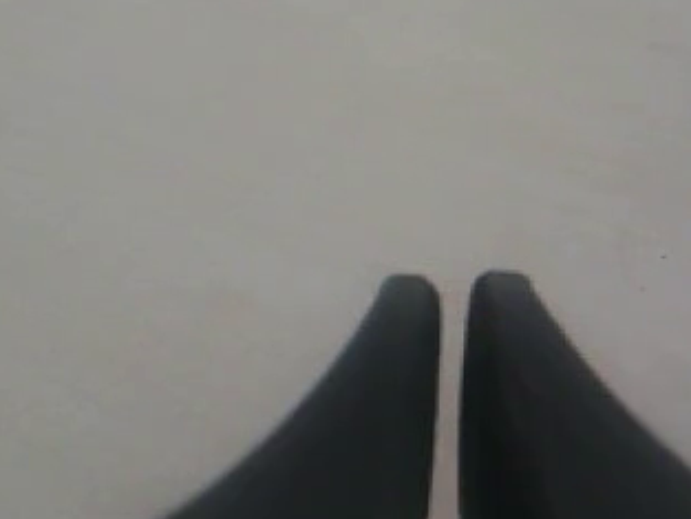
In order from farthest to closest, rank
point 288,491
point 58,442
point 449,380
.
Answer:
1. point 58,442
2. point 449,380
3. point 288,491

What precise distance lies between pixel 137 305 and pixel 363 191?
3.58 inches

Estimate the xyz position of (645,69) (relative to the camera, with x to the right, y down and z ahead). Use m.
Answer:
(0.132, -0.082, 0.463)

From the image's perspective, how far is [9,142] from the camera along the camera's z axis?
1.404 feet

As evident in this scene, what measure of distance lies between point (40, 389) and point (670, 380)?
189mm

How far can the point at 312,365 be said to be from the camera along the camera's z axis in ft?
1.13

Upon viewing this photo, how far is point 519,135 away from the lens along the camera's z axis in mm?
428

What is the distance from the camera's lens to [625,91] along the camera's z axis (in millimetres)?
450

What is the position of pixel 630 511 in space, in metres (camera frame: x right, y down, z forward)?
(0.018, 0.016, 0.071)

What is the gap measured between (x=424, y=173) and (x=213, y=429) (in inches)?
5.21

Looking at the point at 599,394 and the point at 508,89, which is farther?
the point at 508,89

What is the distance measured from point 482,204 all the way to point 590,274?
0.05 metres

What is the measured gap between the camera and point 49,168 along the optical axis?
415 mm

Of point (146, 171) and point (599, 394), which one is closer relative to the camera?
point (599, 394)

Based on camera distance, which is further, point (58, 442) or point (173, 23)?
point (173, 23)

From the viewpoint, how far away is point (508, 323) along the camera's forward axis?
0.334 feet

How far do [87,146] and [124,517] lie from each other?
0.16 metres

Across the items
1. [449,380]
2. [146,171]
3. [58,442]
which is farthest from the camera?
[146,171]

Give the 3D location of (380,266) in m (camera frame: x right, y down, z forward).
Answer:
(0.012, 0.002, 0.376)

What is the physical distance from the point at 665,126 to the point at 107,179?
0.22 metres

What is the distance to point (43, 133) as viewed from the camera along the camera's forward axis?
0.43 metres

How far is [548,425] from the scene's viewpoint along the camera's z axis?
84 millimetres

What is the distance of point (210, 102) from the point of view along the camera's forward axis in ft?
1.46
